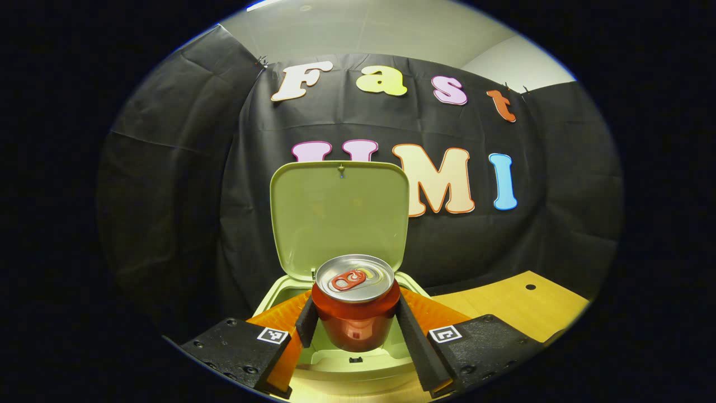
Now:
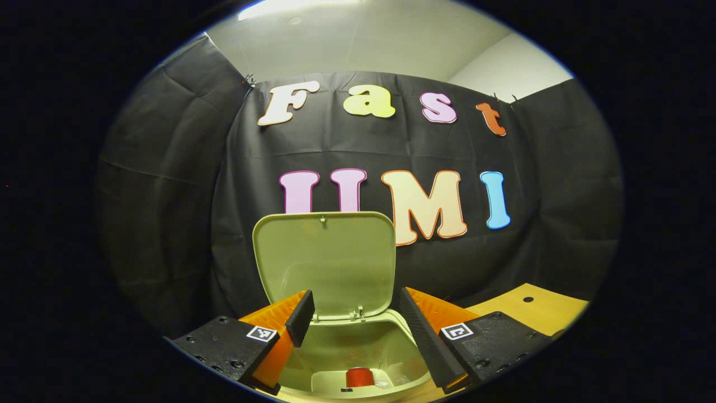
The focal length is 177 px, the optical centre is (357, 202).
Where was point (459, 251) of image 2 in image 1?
[466, 229]
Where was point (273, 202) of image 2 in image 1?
hidden
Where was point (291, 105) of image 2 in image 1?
[304, 82]
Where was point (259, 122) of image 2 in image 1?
[273, 98]
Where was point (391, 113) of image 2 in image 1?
[403, 92]
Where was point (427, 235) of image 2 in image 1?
[435, 208]
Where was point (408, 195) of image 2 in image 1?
[418, 168]
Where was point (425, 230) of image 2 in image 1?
[434, 204]
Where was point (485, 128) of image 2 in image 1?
[495, 113]
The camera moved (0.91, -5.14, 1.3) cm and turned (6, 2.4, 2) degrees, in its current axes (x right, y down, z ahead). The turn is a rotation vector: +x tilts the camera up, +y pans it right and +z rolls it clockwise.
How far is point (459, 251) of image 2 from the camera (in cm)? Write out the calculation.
In image 1: (466, 229)
Lens distortion: too large to triangulate
Estimated depth ≈ 59.4 cm
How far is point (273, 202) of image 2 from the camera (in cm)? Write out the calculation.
In image 1: hidden, so can't triangulate
Estimated depth ≈ 57.7 cm
